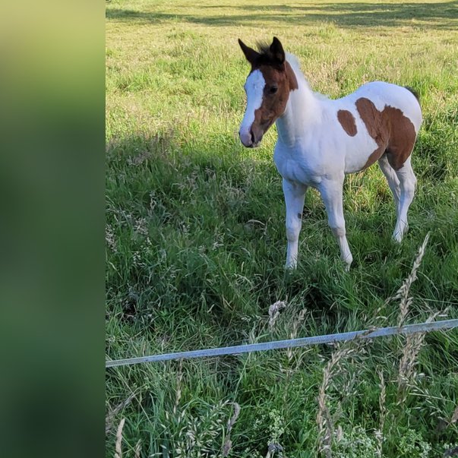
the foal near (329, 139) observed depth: 3.6 m.
